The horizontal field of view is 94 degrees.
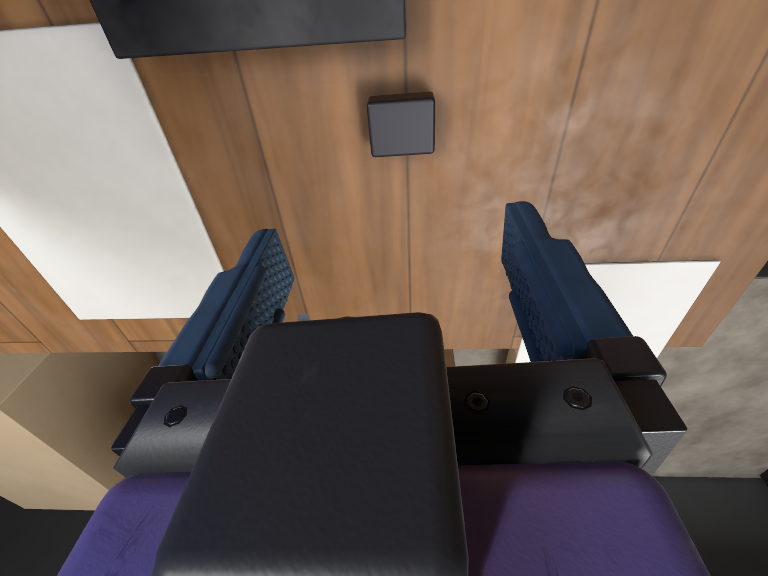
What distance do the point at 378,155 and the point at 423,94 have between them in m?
0.056

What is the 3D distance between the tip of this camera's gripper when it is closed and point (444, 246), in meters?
0.229

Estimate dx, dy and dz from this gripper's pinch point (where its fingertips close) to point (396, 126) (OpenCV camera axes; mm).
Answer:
(7, -106, 122)

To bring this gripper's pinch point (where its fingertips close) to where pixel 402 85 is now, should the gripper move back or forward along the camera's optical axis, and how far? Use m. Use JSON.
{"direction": "forward", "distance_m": 0.125}

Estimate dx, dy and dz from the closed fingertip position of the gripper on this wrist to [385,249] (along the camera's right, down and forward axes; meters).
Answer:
(-0.001, -0.022, 0.225)

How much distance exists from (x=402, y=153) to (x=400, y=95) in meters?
0.042

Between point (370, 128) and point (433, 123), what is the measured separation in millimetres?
49

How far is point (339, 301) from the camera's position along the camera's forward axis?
43.3 centimetres

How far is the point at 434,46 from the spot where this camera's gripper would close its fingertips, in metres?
0.194

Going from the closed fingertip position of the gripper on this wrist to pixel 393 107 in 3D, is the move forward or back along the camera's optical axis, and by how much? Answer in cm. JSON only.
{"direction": "forward", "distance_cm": 11.3}

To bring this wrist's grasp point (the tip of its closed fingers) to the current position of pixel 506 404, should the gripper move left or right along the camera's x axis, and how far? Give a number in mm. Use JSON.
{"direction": "right", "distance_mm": 20}

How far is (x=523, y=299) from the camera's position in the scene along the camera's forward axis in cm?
12.8

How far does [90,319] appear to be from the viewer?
471 millimetres

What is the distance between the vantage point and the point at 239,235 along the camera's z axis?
0.378 metres

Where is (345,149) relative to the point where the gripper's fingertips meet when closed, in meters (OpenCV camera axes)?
(-0.037, -0.102, 0.158)

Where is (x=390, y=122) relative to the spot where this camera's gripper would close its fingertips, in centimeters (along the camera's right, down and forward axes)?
(0.2, -10.8, 12.0)

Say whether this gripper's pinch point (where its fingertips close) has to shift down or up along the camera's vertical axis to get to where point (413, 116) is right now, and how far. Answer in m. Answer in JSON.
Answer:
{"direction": "up", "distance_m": 0.111}

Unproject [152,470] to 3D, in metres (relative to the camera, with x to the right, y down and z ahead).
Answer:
(-0.043, 0.034, 0.067)

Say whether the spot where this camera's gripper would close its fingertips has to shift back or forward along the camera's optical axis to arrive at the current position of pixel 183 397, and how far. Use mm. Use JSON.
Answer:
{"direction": "back", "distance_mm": 79}

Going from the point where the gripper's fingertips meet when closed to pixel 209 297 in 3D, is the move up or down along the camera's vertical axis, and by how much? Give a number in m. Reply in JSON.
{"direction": "down", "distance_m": 0.023}
